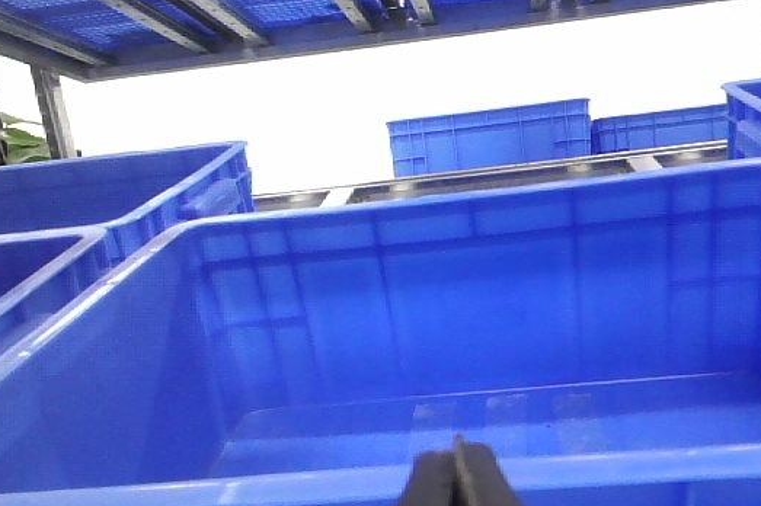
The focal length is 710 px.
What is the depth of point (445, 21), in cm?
211.8
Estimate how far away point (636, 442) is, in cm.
48.0
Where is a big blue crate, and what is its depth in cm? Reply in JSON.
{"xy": [550, 130], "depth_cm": 153.6}
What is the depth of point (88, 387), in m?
0.378
